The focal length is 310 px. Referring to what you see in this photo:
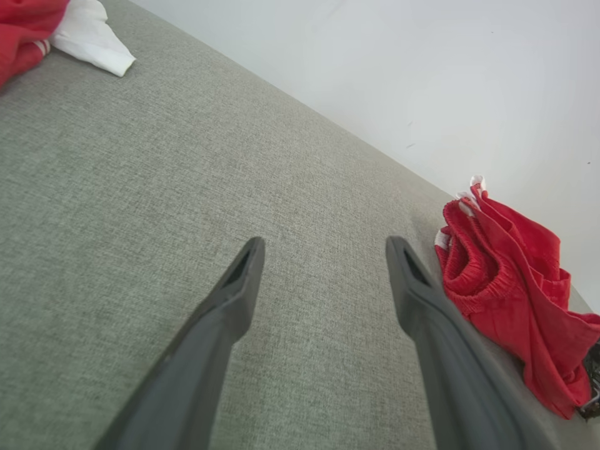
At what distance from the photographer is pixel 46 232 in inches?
5.10

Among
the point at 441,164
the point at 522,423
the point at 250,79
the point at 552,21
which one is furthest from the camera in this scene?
the point at 441,164

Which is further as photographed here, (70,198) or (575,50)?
(575,50)

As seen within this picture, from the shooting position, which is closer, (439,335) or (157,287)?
(439,335)

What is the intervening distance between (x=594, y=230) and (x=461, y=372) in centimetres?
101.9

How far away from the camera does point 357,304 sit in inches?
7.46

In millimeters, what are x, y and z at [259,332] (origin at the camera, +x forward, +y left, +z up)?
(150, 20, -52)

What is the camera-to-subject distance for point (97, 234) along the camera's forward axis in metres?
0.14

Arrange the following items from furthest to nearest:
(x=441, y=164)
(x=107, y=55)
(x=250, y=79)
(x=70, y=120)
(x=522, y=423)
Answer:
(x=441, y=164) > (x=250, y=79) > (x=107, y=55) > (x=70, y=120) > (x=522, y=423)

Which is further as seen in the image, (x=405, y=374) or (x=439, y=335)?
(x=405, y=374)

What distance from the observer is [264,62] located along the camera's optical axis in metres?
0.53

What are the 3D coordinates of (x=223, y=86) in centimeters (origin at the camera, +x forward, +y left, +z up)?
(28.4, 7.2, 13.0)

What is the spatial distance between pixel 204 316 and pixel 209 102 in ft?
0.72

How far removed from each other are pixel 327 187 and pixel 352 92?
14.82 inches

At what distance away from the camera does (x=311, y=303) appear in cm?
17.3

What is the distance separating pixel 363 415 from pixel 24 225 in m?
0.17

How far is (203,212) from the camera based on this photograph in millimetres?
173

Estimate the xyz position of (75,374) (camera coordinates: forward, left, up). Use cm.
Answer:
(11.0, 7.9, -5.3)

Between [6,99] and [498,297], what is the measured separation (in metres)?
0.32

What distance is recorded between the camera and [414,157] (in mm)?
635

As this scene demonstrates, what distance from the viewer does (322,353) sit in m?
0.16

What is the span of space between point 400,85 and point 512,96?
8.85 inches

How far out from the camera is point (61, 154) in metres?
0.15
